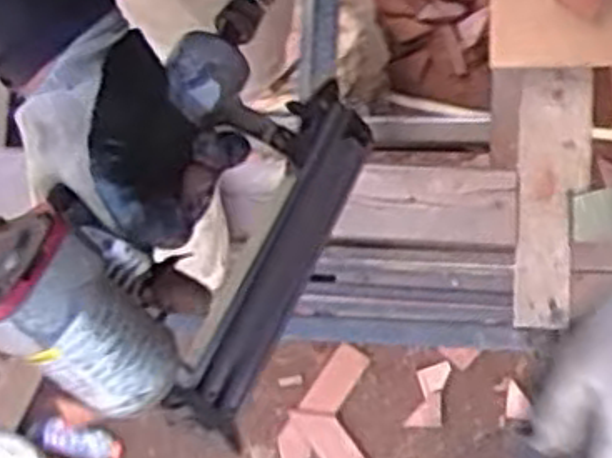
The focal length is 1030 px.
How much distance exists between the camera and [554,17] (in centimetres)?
126.3

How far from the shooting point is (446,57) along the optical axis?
1.98 metres

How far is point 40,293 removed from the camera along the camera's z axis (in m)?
0.46

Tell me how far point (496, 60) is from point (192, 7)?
2.186ft

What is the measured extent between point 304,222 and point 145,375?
142 mm

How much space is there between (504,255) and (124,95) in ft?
4.81

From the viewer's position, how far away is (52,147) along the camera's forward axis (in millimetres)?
481

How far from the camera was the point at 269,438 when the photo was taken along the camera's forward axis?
1.95 m

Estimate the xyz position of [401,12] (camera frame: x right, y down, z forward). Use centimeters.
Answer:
(18.7, -42.4, 198.0)

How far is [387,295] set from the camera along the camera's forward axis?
6.134 feet

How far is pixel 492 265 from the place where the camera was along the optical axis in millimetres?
1883

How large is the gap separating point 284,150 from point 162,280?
0.11 metres

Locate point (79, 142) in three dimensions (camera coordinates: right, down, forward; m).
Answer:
(-0.102, -0.040, 0.473)

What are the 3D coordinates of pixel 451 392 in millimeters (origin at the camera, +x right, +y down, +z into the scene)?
(271, 299, 1941)

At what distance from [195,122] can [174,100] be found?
0.02m

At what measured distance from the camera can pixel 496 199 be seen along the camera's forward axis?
1278mm

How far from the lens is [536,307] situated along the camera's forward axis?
4.189 ft
